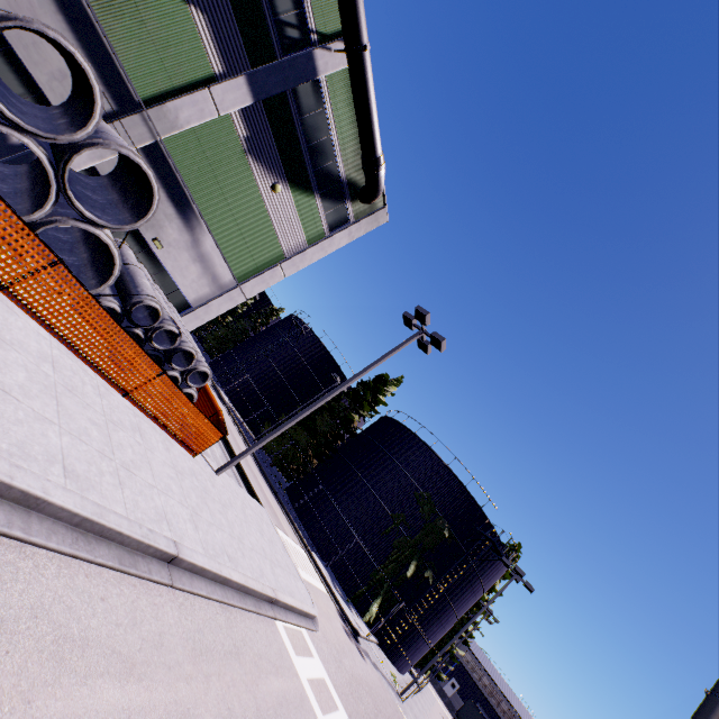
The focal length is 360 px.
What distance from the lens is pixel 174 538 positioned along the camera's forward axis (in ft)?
22.0

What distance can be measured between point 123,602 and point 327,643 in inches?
457

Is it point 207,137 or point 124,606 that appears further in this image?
point 207,137

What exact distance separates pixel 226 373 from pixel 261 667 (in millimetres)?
36469

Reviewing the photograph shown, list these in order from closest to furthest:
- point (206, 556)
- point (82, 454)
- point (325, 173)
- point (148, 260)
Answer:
point (82, 454)
point (206, 556)
point (148, 260)
point (325, 173)

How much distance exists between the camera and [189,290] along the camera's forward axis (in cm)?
1775

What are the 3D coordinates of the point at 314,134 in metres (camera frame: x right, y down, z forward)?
(-2.18, -10.81, 17.25)

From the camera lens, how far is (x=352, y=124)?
17938mm

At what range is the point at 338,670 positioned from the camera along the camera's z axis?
41.5 feet

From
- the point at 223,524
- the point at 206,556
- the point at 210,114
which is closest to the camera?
the point at 206,556

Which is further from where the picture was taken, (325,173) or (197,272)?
(325,173)

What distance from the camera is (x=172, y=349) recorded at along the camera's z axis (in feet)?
41.3

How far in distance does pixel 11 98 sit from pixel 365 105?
12.4 metres

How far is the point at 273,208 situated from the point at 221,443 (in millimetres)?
13080

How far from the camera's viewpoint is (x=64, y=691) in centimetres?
339

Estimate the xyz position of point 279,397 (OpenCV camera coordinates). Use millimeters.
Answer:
(-9028, 4230, 40406)

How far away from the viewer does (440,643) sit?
36.1 m

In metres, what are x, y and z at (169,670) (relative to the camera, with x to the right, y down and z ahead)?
(-2.57, 4.19, 4.85)

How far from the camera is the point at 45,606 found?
3.75 metres

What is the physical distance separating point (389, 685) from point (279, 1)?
107 ft

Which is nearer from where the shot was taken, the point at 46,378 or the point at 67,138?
the point at 46,378

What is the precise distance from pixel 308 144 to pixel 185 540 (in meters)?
17.4

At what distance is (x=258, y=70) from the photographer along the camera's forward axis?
1433cm
